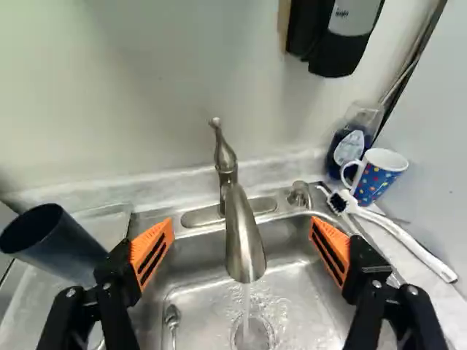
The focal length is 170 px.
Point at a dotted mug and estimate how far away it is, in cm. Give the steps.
Pixel: (380, 178)
Edges: (363, 156), (387, 188)
Span in pixels = sqrt((387 - 363)^2 + (188 - 156)^2) = 40 px
True span ≈ 9.6 cm
Distance from the camera = focal length * true span / span in pixels = 170 * 9.6 / 40 = 40.8 cm
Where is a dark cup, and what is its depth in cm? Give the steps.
Pixel: (57, 251)
Edges: (43, 269), (67, 213)
Span in pixels = sqrt((67 - 43)^2 + (269 - 213)^2) = 61 px
True span ≈ 9.3 cm
Distance from the camera = focal length * true span / span in pixels = 170 * 9.3 / 61 = 25.9 cm
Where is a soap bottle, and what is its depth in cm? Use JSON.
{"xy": [354, 138], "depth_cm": 43.6}
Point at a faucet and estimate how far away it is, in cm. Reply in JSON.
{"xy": [245, 259], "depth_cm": 19.9}
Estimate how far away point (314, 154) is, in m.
0.53
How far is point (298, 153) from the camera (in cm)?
52.0
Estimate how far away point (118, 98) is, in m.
0.34
